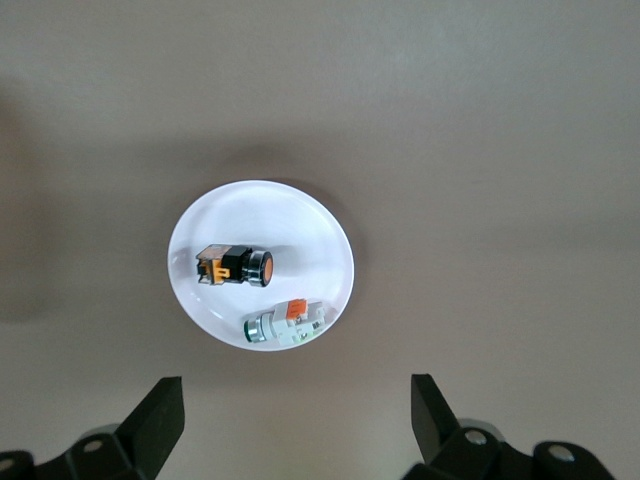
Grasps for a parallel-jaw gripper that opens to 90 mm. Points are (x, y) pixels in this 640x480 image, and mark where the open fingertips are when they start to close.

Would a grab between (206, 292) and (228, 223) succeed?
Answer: Yes

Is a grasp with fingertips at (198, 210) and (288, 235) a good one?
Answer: No

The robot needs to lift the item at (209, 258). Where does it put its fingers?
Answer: [[194, 250], [283, 268]]

